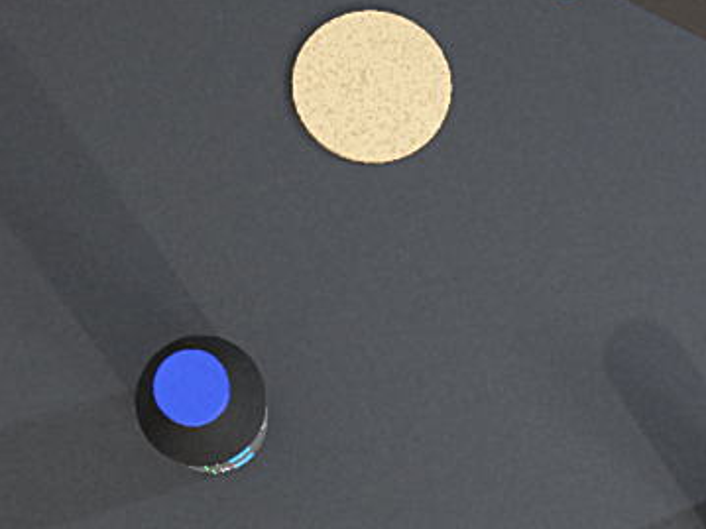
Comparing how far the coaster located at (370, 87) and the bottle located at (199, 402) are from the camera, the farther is the coaster.
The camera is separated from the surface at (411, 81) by 65.9cm.
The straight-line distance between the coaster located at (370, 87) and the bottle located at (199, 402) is 28.7cm.
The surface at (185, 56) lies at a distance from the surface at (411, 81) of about 13.9cm.
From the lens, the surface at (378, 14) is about 66.7cm away.
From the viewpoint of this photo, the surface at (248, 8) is 66.6cm away.
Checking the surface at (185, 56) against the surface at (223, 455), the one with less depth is the surface at (223, 455).
